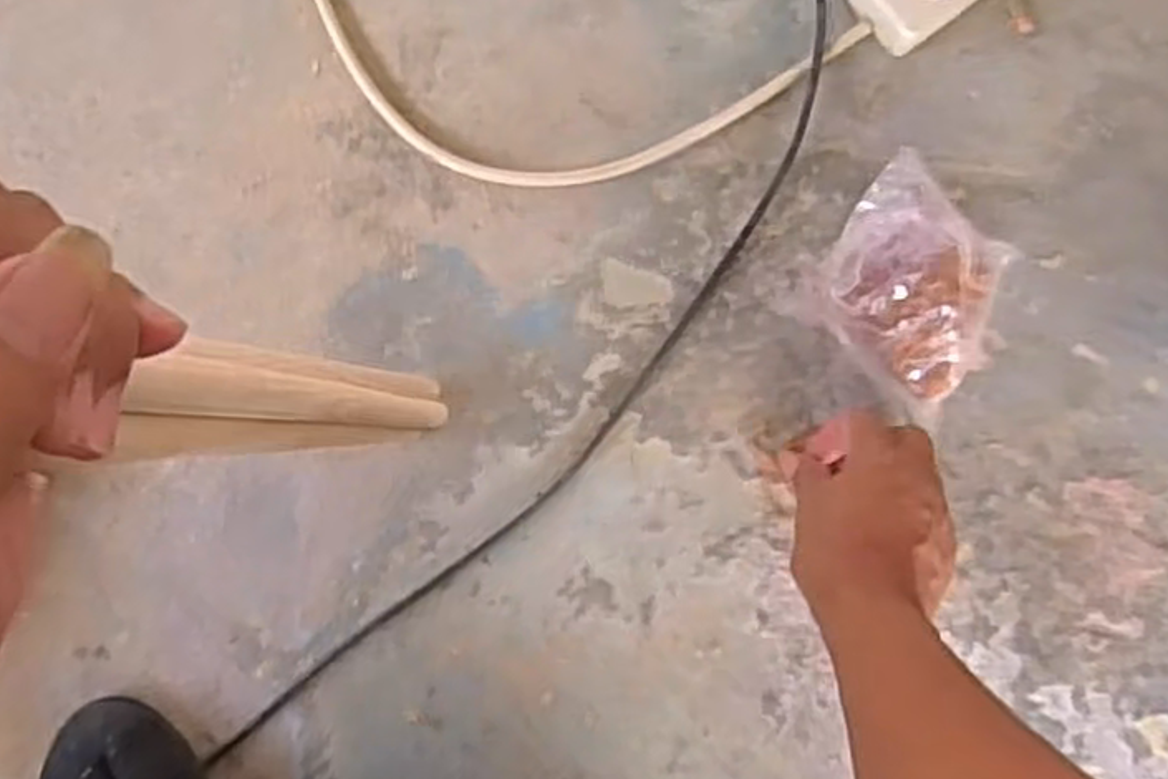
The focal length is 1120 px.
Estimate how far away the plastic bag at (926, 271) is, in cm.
66.8
